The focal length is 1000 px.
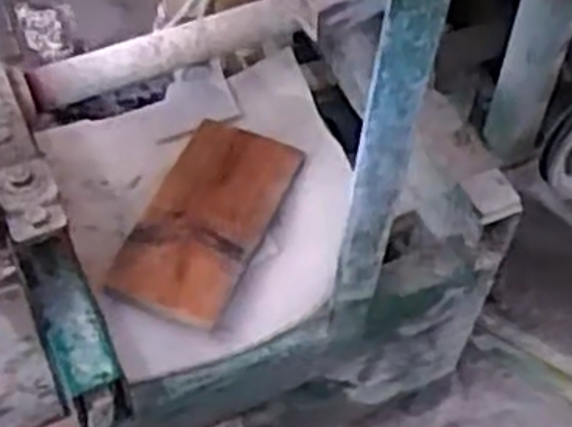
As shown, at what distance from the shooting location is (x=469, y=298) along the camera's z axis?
1.161 m

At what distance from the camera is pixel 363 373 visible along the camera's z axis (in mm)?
1236

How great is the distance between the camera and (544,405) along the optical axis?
1448 mm

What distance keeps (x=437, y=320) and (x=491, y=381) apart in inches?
14.09

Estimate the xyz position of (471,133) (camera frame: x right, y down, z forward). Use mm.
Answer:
(196, -85, 1054)

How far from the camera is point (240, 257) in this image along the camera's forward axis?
3.356 ft

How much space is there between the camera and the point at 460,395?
4.726ft

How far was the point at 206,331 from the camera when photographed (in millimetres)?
998

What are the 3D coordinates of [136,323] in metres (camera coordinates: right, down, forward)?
(-0.150, 0.110, 1.005)

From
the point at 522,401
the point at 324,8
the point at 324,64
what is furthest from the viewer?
the point at 522,401

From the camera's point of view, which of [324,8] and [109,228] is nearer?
[324,8]

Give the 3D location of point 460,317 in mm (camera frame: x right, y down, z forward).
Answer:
(209, 124, 1200)

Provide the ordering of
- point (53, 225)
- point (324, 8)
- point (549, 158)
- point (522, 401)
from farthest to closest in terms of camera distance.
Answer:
point (522, 401) > point (549, 158) > point (53, 225) > point (324, 8)

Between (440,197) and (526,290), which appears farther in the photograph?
(526,290)

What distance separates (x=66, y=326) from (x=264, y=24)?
13.17 inches

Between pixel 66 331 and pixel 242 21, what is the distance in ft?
1.080

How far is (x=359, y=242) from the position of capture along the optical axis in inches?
35.70

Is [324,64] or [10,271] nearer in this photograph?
[10,271]

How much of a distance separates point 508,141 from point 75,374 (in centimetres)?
48.5

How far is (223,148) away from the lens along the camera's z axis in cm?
111.7

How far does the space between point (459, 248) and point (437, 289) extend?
0.170 ft

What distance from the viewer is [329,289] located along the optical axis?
0.984 m

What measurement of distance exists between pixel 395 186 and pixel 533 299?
0.756 meters
